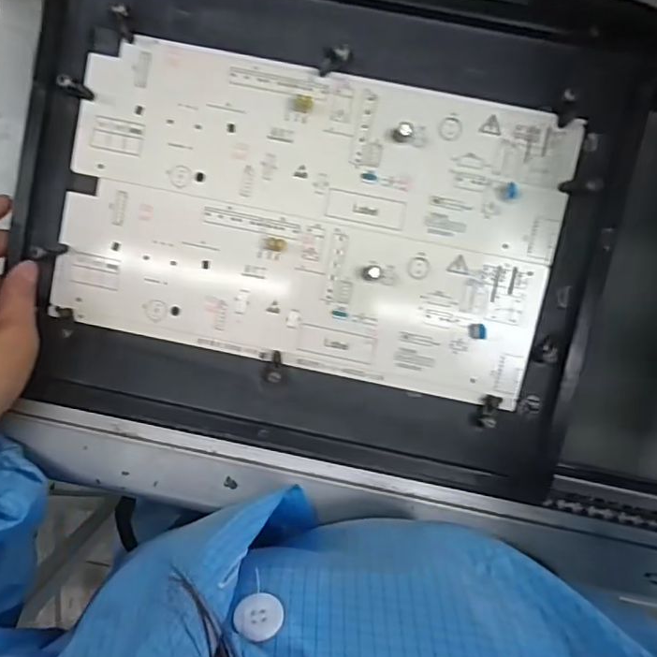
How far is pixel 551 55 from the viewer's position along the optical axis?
36.8cm

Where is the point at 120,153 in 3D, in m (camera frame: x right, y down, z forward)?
(-0.127, -0.105, 0.350)

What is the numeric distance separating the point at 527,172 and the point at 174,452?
27.0 centimetres

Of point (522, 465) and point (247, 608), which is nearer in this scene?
point (247, 608)

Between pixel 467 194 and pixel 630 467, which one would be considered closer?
pixel 467 194

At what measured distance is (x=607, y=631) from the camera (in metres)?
0.216

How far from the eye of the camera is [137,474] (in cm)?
34.8

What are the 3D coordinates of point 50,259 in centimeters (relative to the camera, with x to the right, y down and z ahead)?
(-17.2, -4.2, 34.6)

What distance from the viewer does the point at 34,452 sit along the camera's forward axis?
1.112 feet

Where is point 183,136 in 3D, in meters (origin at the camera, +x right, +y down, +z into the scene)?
(-0.088, -0.115, 0.352)

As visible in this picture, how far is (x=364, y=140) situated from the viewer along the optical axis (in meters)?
0.356

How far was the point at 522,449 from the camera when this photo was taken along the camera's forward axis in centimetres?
36.4

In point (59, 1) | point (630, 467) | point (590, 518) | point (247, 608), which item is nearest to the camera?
point (247, 608)

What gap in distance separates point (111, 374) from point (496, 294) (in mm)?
243

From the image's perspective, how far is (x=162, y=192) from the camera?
35.2 cm

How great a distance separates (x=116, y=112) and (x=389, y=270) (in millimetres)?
190

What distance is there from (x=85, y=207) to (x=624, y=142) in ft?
1.047

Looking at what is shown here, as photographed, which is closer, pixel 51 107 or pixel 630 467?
pixel 51 107

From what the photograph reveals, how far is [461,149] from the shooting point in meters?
0.360

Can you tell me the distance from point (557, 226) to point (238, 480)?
244 mm

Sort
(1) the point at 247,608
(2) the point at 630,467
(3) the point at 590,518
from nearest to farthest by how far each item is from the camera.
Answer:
(1) the point at 247,608 < (3) the point at 590,518 < (2) the point at 630,467

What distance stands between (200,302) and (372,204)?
0.120m

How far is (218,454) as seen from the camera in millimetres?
356
